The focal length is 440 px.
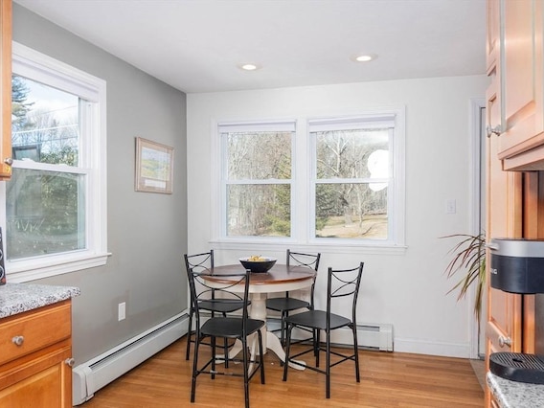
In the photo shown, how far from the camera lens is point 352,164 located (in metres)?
4.03

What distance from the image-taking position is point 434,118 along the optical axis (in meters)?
3.74

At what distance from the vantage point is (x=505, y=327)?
55.6 inches

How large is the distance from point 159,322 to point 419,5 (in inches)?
123

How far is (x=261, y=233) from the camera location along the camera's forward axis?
4.28 m

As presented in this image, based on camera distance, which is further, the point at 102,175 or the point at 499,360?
the point at 102,175

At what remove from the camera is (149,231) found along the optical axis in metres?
3.69

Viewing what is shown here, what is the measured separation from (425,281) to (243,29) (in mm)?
2523

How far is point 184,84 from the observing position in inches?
157

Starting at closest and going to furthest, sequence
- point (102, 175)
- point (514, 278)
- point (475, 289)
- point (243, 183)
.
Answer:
point (514, 278), point (102, 175), point (475, 289), point (243, 183)

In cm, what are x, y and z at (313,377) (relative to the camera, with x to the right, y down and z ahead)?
(30, 126, 319)

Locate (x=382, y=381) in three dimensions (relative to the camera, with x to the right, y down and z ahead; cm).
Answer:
(79, 127, 316)

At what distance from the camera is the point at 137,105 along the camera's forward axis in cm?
349

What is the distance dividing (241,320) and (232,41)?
1.87 meters

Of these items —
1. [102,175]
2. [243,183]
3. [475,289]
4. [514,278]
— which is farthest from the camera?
[243,183]

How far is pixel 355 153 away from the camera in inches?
159

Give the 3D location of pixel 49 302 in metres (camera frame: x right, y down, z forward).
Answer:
(-0.92, 0.41, 1.80)

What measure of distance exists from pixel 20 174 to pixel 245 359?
1722 mm

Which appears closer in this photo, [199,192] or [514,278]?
[514,278]

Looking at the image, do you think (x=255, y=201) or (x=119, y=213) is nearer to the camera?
(x=119, y=213)

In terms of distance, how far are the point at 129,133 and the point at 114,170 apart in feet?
1.15

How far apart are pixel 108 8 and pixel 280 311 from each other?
2586 millimetres

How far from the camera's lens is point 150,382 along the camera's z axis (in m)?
3.10
